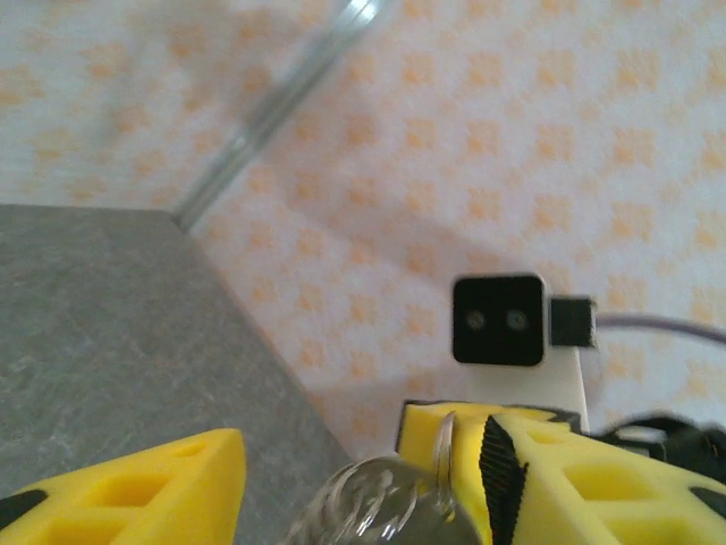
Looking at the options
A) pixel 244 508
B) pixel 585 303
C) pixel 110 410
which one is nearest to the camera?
pixel 585 303

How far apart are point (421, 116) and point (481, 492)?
24.60 inches

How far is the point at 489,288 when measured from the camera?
202 millimetres

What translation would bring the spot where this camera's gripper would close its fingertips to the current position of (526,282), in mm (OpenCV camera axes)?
(73, -31, 101)

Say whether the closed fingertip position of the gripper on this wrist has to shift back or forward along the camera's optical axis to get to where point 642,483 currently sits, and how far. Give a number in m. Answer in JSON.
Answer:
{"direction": "back", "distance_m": 0.028}

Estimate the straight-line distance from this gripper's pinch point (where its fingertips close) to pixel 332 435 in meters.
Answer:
0.66

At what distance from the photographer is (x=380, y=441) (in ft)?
2.40

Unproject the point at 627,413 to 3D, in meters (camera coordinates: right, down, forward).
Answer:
(0.365, 0.189, 0.597)

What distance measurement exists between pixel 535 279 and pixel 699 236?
0.50 m

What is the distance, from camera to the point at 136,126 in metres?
0.59

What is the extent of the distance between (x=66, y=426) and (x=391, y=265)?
46.0cm

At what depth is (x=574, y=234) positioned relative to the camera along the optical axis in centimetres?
59.9

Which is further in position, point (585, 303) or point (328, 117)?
point (328, 117)

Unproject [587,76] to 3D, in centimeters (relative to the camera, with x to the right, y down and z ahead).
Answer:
(29.9, -25.6, 57.6)

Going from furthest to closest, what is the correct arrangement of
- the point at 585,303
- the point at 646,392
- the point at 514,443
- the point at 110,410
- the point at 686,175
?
the point at 646,392, the point at 686,175, the point at 110,410, the point at 585,303, the point at 514,443

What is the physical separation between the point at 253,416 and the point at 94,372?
0.21 m

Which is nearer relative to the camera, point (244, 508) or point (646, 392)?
point (244, 508)

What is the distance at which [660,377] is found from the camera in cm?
57.9

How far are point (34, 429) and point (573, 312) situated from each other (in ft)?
1.50

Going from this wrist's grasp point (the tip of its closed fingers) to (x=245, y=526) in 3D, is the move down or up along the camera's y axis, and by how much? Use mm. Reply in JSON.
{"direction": "down", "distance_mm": 246}

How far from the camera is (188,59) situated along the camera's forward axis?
1.823ft

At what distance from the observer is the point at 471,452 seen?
0.11m

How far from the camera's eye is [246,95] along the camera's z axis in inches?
26.84

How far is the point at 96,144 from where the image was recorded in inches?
22.45

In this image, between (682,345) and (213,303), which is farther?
(213,303)

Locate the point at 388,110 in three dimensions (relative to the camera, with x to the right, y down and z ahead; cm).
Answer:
(4.7, -24.7, 67.5)

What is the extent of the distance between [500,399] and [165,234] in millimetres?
674
